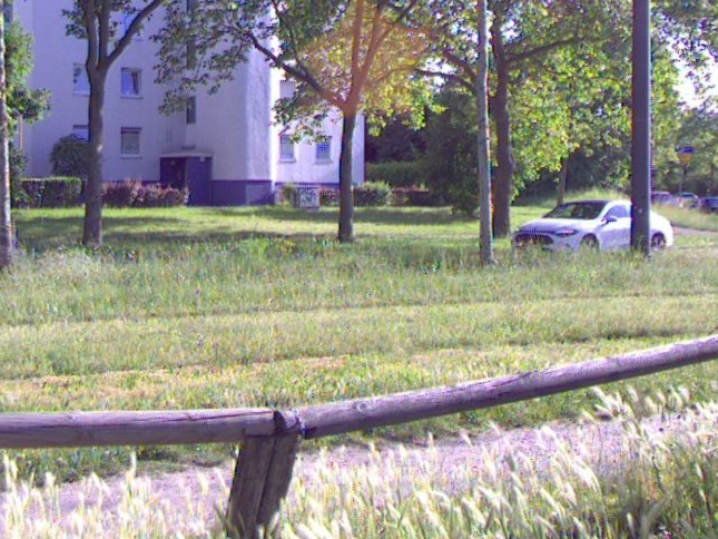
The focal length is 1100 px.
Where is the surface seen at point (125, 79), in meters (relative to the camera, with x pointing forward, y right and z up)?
(53.02, -11.59, 9.03)

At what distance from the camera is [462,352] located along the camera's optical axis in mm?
8923

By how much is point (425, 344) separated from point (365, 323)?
3.26 ft

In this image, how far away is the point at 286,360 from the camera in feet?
27.3

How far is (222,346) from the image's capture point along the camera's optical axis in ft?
29.3

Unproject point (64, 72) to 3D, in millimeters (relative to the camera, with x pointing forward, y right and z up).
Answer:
(48761, -13537, 8670)

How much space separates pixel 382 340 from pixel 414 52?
31.4 metres

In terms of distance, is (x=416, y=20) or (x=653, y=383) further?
(x=416, y=20)

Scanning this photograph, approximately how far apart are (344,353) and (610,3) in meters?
23.9

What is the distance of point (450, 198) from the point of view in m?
51.1

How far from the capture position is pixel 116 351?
836 centimetres

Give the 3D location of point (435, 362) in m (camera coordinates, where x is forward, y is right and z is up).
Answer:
(8.60, 0.55, -0.67)

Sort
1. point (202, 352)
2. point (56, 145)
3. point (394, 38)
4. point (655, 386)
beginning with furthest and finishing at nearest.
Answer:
1. point (56, 145)
2. point (394, 38)
3. point (202, 352)
4. point (655, 386)

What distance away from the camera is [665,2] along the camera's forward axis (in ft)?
106

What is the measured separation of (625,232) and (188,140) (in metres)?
33.7

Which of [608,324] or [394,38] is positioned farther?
[394,38]

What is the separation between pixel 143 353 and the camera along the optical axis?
338 inches

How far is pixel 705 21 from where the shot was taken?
33104mm

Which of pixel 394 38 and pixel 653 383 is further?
pixel 394 38

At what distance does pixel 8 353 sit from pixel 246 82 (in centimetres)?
4419

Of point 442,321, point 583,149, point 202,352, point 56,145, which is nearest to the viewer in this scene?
point 202,352

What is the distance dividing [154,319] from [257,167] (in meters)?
41.8

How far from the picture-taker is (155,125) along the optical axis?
173 ft
